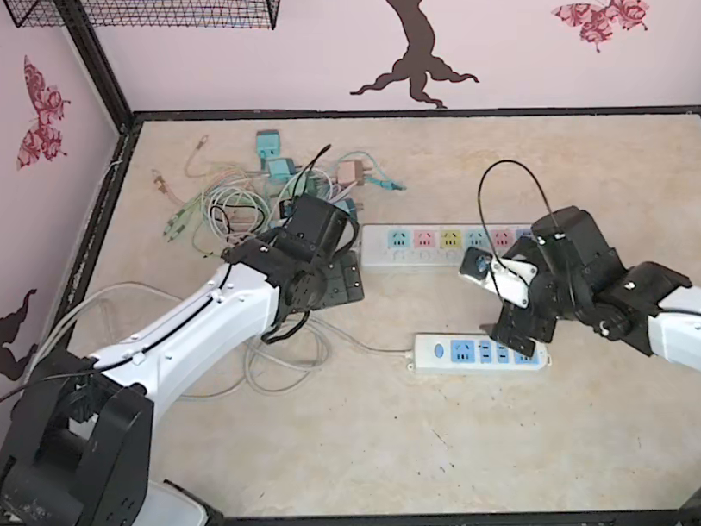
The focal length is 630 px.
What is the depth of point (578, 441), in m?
0.845
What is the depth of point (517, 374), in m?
0.893
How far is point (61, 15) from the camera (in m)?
1.041
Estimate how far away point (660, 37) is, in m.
1.182
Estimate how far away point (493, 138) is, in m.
1.188
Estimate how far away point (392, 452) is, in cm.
83.9
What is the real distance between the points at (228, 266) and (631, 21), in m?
0.891
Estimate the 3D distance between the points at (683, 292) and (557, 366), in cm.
36.6
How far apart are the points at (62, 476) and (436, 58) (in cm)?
92.9
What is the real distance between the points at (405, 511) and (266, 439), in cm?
20.8
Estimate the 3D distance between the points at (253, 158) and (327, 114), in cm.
18.8
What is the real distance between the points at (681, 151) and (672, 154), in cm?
2.3
